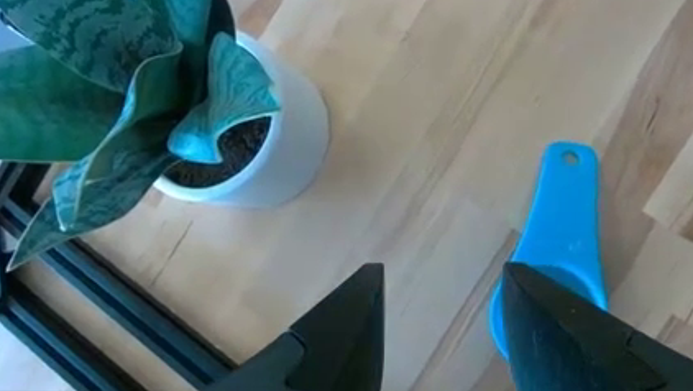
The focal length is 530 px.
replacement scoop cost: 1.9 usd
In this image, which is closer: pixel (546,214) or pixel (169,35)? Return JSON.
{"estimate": "pixel (169,35)"}
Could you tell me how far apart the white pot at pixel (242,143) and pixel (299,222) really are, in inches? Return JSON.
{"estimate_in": 3.0}
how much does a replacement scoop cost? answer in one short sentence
a replacement scoop costs 1.9 usd.
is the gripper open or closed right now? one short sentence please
the gripper is open.
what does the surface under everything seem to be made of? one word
wood
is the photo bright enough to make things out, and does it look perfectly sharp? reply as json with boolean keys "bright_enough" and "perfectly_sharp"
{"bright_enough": true, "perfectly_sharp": false}
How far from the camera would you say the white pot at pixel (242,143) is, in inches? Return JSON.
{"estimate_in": 11.7}
